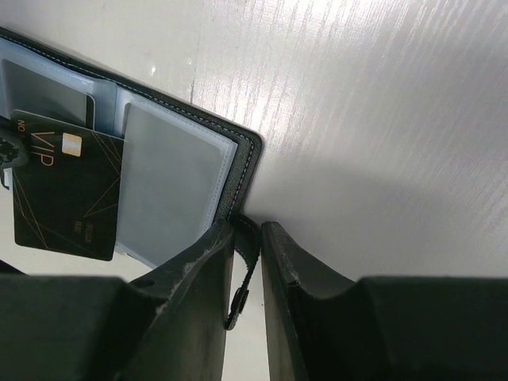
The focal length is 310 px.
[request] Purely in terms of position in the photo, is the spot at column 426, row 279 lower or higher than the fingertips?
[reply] Lower
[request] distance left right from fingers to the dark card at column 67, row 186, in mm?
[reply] 94 left
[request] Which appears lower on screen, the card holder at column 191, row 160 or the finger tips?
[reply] The finger tips
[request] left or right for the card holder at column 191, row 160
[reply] left
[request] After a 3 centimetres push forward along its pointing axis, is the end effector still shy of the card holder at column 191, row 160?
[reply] No
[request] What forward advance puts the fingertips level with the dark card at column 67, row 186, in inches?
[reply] 0.9
